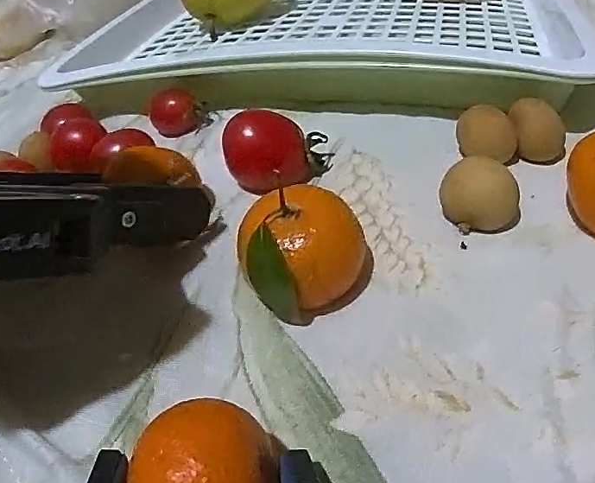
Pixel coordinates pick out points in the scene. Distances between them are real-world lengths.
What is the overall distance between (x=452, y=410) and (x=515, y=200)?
0.078 meters

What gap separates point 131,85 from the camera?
0.268 metres

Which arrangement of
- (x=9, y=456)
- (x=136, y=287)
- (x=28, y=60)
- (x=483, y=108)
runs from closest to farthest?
(x=9, y=456) → (x=136, y=287) → (x=483, y=108) → (x=28, y=60)

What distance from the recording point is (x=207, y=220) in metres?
0.186

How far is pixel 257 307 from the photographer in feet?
0.541

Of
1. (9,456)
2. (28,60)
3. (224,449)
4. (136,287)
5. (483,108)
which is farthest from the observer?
(28,60)

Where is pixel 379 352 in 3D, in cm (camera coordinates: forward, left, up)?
(14.5, -2.3, -3.0)

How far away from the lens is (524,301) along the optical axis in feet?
0.495

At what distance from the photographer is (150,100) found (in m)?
0.271

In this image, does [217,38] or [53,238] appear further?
[217,38]

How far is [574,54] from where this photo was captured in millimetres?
228

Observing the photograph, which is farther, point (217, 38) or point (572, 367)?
point (217, 38)

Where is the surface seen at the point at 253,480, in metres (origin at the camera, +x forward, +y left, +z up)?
(0.098, 0.008, -0.047)

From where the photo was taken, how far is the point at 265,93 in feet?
0.854

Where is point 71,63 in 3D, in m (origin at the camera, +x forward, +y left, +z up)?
(0.310, 0.139, 0.120)

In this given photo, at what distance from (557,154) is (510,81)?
0.118ft

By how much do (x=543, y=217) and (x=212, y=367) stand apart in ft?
0.413

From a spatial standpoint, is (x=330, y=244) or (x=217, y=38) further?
(x=217, y=38)

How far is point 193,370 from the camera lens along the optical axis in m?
0.149

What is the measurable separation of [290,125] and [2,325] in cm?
13.4

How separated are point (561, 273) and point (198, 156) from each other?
15.9 cm

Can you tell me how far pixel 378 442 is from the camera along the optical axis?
123 millimetres

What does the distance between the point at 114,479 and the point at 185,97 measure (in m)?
0.205
